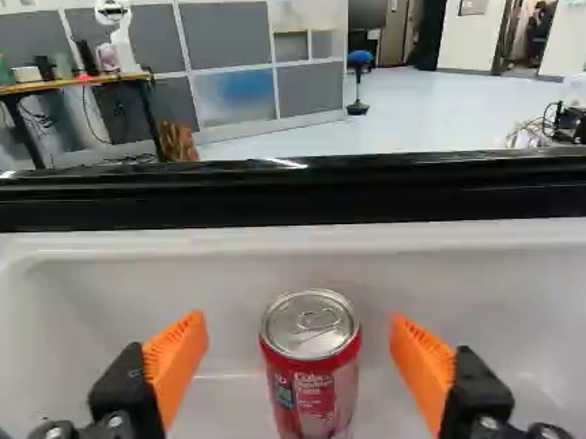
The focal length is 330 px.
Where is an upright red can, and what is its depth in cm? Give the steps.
Pixel: (314, 375)
Edges: (265, 366), (358, 366)
Apparent size = 358 − 265 = 93 px
Real size ≈ 4.9 cm
Distance from the camera = focal length × real size ÷ apparent size = 330 × 4.9 ÷ 93 = 17.4 cm
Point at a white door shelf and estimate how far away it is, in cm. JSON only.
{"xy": [479, 288], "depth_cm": 20.0}
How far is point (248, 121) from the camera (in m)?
3.457
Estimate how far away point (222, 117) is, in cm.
331.0
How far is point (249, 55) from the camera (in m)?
3.164
